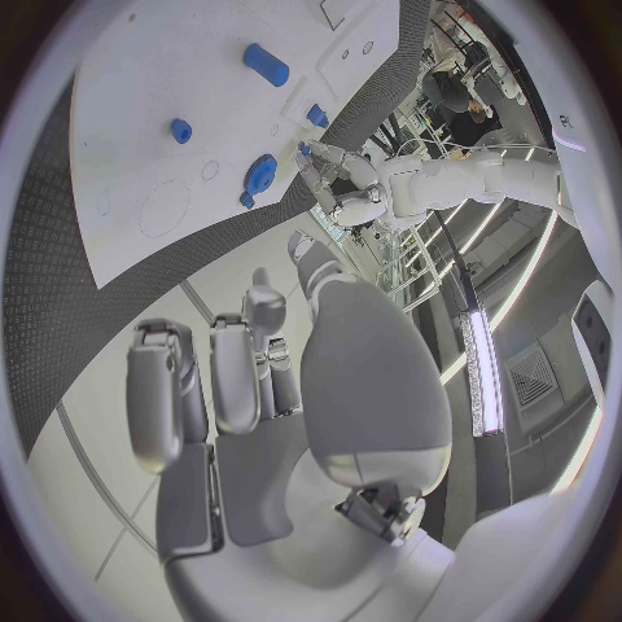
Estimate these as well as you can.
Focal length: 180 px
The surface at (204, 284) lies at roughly 1.02 m from the camera.
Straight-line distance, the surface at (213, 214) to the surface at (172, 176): 0.11 m.
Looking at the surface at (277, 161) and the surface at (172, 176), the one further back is the surface at (277, 161).
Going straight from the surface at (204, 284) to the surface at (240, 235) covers 0.81 m.
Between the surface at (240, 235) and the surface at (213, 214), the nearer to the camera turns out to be the surface at (213, 214).
